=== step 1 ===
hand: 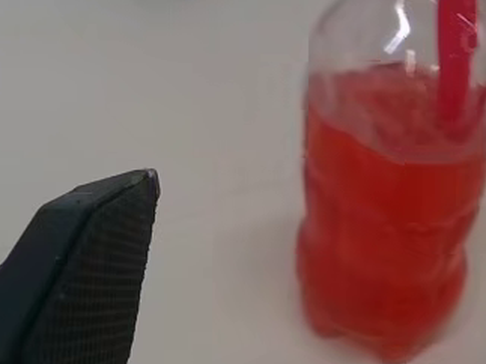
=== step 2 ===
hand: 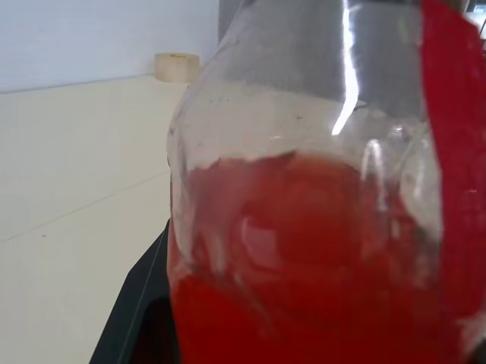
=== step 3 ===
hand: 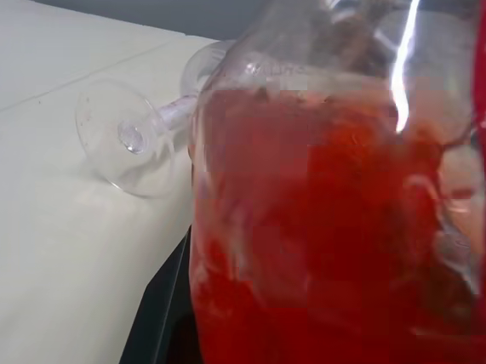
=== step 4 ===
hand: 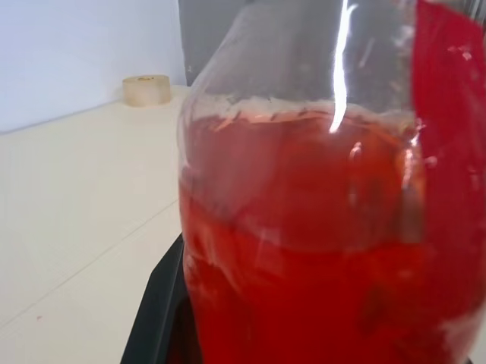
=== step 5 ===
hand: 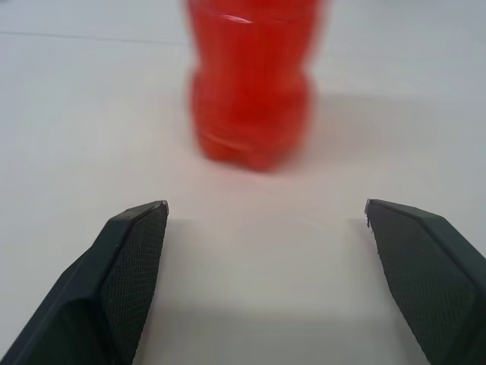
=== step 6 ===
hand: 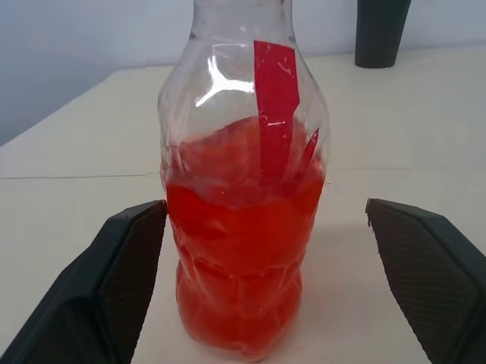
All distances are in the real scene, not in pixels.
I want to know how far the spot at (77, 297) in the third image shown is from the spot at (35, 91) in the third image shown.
26.4 cm or so.
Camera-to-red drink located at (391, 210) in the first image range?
Looks like 16.5 cm.
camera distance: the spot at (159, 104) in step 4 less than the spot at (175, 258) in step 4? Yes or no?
no
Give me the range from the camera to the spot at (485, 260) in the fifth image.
Around 6.1 cm.
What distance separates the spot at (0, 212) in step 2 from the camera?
It's about 23.5 cm away.
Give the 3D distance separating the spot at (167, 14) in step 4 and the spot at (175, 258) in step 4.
It's about 82.8 cm.
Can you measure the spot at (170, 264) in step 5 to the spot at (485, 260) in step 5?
Looks like 8.9 cm.
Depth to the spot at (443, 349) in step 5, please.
Approximately 6.4 cm.
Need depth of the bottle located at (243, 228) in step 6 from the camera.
Estimated at 9.0 cm.
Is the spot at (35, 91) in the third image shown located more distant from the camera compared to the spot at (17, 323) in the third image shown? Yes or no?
yes
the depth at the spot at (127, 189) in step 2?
It's about 27.2 cm away.
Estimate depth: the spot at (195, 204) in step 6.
About 8.9 cm from the camera.
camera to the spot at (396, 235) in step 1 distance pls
About 17.1 cm from the camera.
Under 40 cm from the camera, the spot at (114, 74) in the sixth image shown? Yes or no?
no
